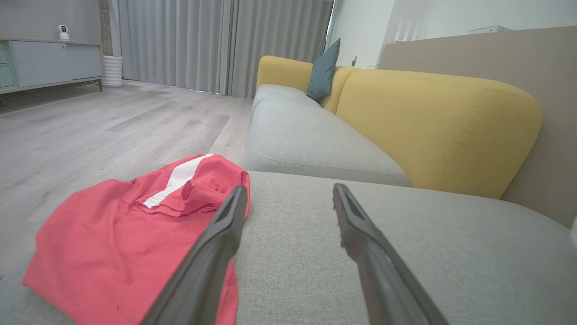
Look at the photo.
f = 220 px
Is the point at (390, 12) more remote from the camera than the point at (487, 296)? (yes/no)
yes
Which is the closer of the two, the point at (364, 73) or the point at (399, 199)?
point at (399, 199)
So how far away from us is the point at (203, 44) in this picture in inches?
127.3
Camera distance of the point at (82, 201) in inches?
10.8
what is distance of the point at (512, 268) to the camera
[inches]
12.5
